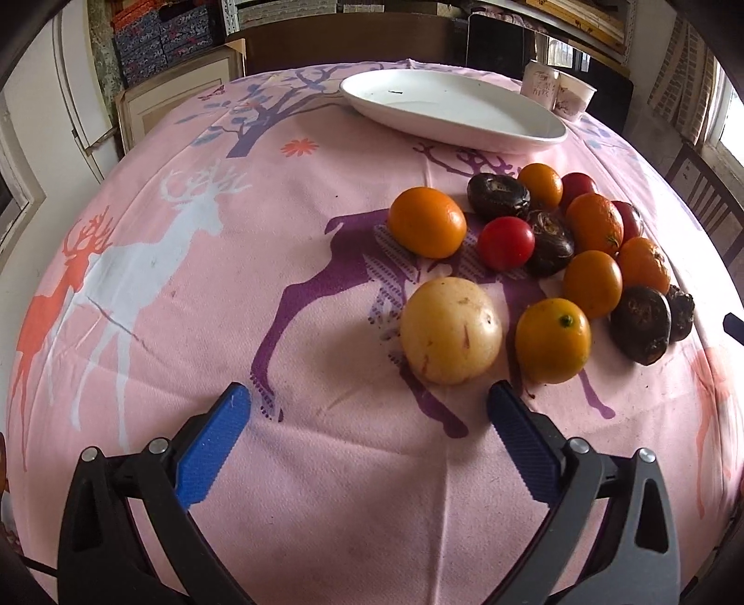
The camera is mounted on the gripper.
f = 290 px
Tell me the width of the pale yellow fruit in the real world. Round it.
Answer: 0.04 metres.
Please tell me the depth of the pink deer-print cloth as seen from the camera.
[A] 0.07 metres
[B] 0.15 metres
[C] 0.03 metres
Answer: [B]
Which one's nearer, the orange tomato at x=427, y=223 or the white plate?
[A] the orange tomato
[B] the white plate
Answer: [A]
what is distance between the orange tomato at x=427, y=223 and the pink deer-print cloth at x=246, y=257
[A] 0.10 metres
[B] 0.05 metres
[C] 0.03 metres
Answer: [A]
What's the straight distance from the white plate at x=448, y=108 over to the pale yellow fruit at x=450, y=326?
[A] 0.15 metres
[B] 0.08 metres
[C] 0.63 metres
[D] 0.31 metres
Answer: [D]
